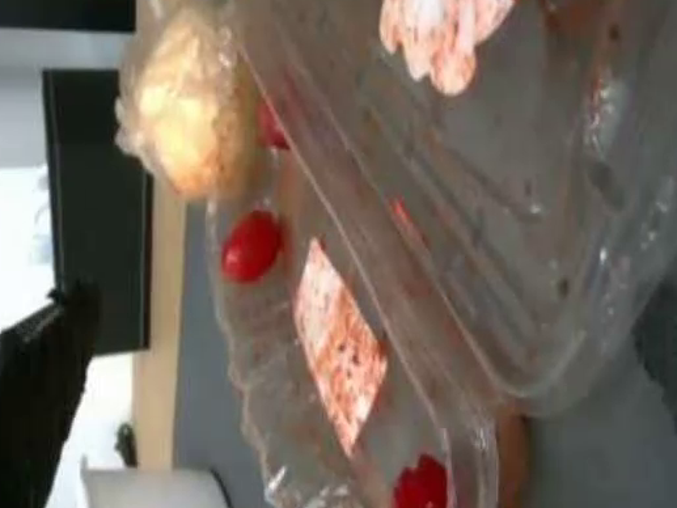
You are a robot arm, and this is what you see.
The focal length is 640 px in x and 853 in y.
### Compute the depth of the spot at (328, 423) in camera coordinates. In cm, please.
roughly 22.6 cm

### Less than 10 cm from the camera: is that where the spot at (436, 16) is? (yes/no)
no

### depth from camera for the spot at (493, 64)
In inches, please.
roughly 6.3 in

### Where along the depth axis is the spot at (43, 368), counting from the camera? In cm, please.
roughly 9.9 cm

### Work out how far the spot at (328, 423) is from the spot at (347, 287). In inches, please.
roughly 1.5 in

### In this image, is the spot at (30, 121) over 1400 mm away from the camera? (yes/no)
no

